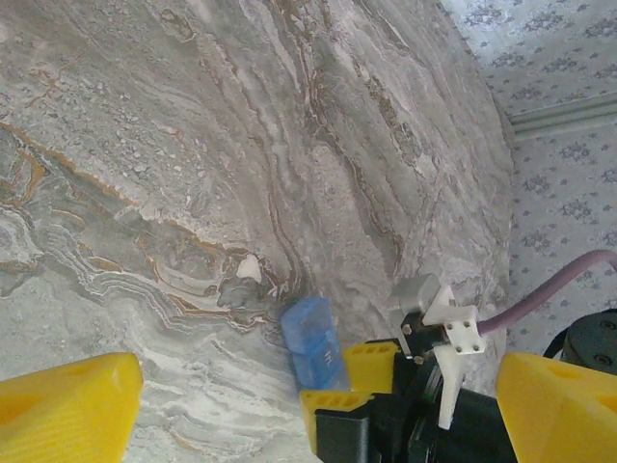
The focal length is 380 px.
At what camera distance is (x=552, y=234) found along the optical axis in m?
0.712

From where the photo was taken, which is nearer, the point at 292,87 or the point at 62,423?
the point at 62,423

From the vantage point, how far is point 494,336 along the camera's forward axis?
2.044 ft

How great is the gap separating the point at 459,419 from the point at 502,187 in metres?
0.563

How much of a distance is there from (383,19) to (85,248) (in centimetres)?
37.4

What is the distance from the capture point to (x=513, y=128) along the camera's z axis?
0.786 metres

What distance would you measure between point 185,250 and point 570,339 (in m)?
0.210

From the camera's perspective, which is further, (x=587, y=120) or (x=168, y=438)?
(x=587, y=120)

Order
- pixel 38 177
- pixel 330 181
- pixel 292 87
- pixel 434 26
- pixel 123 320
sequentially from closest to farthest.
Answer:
pixel 38 177 → pixel 123 320 → pixel 292 87 → pixel 330 181 → pixel 434 26

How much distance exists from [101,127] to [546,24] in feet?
2.048

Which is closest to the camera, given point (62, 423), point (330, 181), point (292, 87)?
point (62, 423)

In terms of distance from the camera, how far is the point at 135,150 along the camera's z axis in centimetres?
20.9

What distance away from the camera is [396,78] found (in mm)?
422

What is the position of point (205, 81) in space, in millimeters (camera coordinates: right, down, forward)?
(-69, -97, 243)

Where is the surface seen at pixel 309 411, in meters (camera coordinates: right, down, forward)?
(-0.002, 0.117, 0.246)

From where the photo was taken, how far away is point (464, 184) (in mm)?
551

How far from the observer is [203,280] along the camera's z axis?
0.778ft

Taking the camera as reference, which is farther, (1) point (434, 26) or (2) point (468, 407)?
(1) point (434, 26)

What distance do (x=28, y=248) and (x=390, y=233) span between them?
311mm

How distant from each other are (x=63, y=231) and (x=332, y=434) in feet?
0.628

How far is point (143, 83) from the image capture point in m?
0.213

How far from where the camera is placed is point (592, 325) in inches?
7.24

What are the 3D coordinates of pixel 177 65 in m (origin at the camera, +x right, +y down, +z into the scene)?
(-0.083, -0.102, 0.229)
